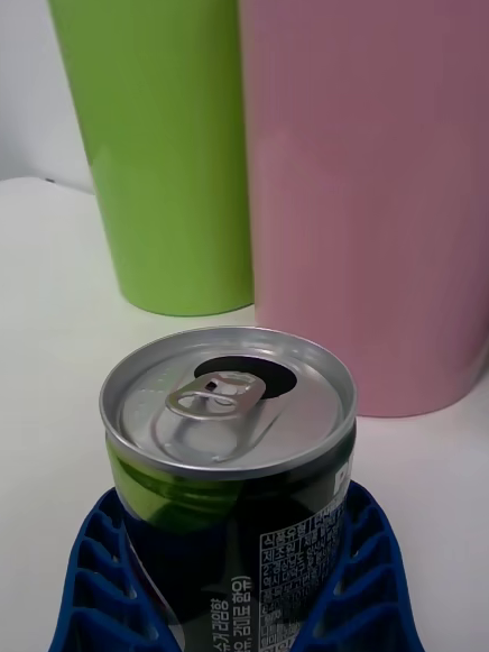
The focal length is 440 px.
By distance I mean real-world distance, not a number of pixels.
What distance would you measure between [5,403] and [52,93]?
1.597ft

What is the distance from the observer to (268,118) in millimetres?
202

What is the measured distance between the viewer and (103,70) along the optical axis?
267mm

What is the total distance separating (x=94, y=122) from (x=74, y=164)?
0.393 meters

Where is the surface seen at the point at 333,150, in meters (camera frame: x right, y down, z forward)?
(0.038, -0.074, 0.190)

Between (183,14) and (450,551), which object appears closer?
(450,551)

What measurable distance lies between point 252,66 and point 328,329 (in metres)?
0.130

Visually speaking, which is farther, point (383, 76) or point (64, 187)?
point (64, 187)

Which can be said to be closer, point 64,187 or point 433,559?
point 433,559

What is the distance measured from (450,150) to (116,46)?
7.78 inches

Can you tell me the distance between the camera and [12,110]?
0.669m

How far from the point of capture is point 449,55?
16.1 centimetres

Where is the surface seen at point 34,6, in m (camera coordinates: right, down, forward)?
(-0.251, -0.382, 0.529)

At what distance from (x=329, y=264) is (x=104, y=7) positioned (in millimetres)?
191

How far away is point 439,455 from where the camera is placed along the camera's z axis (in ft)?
0.763

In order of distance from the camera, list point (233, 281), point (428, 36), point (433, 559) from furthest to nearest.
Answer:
point (233, 281)
point (433, 559)
point (428, 36)

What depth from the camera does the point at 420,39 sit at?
159mm

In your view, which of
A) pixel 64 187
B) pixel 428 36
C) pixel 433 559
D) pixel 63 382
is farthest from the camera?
pixel 64 187

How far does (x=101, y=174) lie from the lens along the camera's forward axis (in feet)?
1.029

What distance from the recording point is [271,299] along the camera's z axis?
25.7 cm

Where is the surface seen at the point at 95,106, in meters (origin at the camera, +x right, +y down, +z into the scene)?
(-0.095, -0.140, 0.282)

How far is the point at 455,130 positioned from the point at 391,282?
0.068m

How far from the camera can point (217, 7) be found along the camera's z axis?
0.247m
